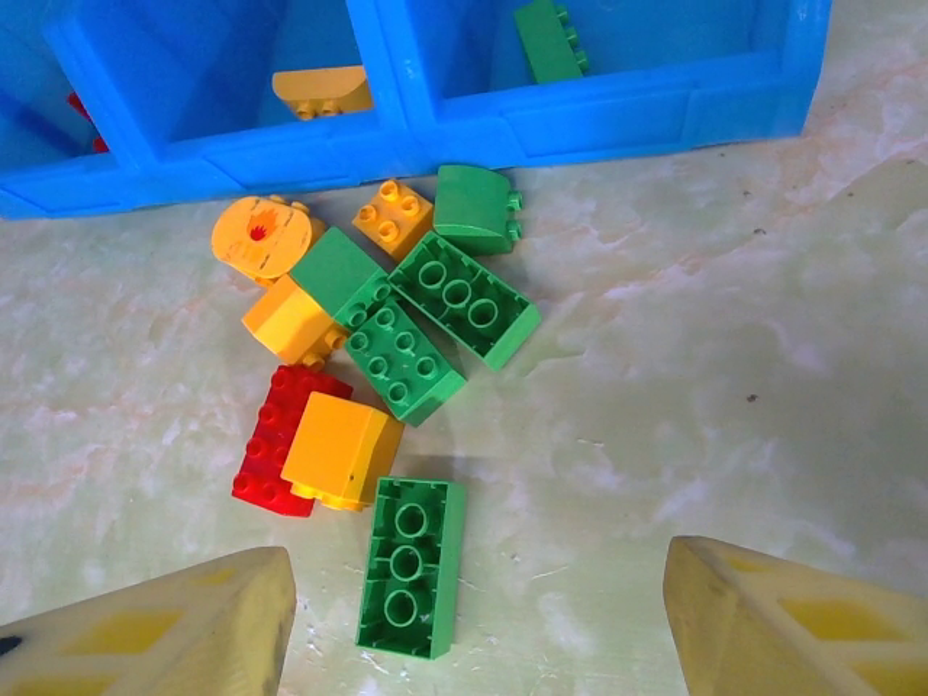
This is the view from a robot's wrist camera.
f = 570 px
The camera is separated from the long green brick near (411, 564) by 221 mm.
The lateral shift required before the jaws line up with the long green brick near (411, 564) is 24 mm to the left.
